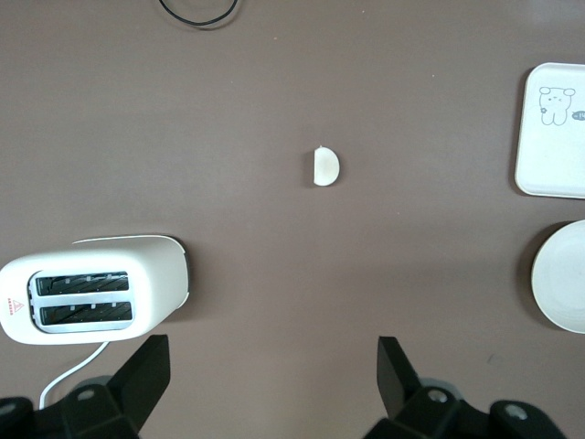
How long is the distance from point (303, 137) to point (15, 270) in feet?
1.545

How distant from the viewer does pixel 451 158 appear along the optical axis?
614mm

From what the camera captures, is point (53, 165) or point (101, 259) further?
point (53, 165)

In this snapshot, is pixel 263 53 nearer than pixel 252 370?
Yes

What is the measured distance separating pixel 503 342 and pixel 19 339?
781 mm

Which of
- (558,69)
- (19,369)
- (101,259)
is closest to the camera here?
(101,259)

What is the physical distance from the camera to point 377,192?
24.44 inches

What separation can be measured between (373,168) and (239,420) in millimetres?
522

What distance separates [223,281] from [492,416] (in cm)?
57.1

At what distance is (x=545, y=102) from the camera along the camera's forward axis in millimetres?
598

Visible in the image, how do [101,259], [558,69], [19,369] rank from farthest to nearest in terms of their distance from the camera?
[19,369] → [558,69] → [101,259]

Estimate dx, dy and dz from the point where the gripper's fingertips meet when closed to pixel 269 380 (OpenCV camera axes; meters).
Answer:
(-0.038, 0.227, 0.484)

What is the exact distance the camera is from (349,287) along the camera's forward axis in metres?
0.634

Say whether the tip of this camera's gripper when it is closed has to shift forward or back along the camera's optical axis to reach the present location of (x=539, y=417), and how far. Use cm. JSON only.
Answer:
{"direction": "back", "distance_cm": 6.9}

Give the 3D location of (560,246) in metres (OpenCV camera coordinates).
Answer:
(0.466, 0.040, 0.616)

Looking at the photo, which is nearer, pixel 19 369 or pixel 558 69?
pixel 558 69

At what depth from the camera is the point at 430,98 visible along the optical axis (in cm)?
60.7

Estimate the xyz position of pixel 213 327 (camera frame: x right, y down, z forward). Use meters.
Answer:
(-0.149, 0.190, 0.643)

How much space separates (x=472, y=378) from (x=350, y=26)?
0.662m

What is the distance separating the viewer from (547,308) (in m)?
0.618

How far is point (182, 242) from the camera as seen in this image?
2.075ft

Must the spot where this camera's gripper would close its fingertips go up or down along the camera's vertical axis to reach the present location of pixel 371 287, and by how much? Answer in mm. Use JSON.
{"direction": "down", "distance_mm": 52}

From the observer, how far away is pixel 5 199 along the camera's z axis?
2.073ft

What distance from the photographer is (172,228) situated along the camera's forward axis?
631 millimetres

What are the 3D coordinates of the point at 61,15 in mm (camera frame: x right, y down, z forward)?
(-403, -359, 607)

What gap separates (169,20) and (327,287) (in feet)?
1.771

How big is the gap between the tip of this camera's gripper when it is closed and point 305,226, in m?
0.467
